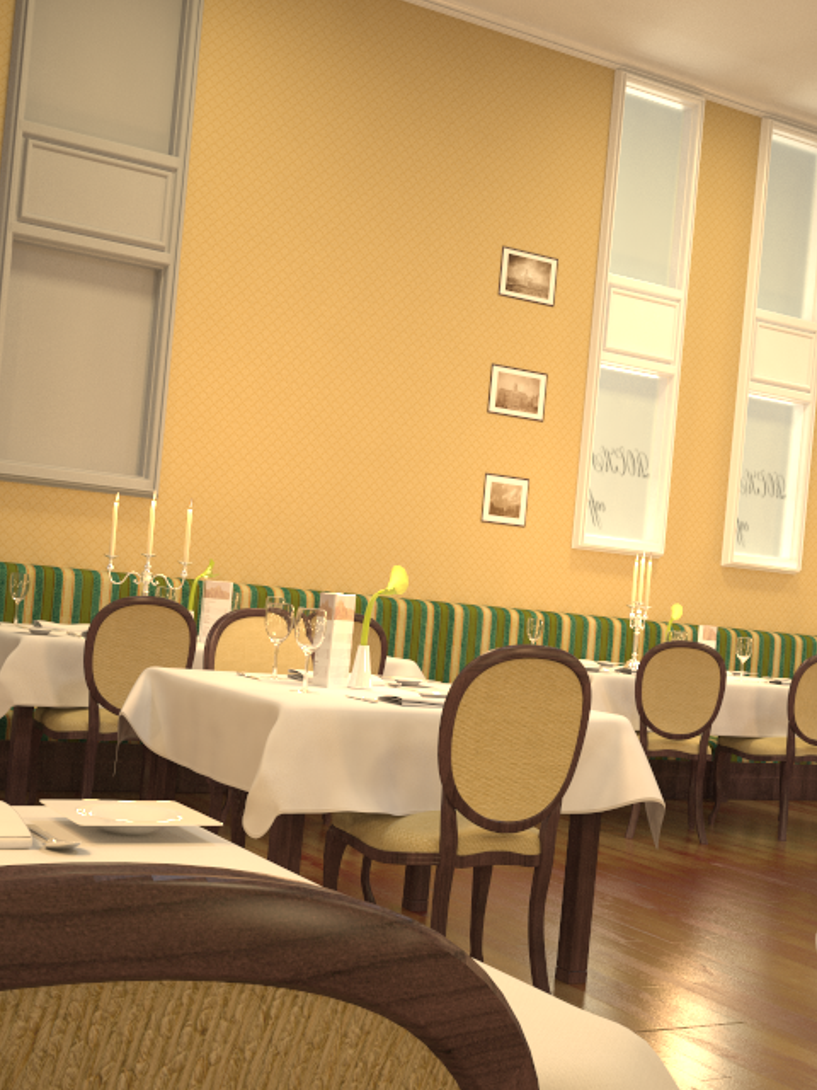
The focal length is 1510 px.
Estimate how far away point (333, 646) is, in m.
4.43
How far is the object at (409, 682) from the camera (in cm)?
485.1
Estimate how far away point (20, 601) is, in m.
6.54
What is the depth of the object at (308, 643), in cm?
412.0
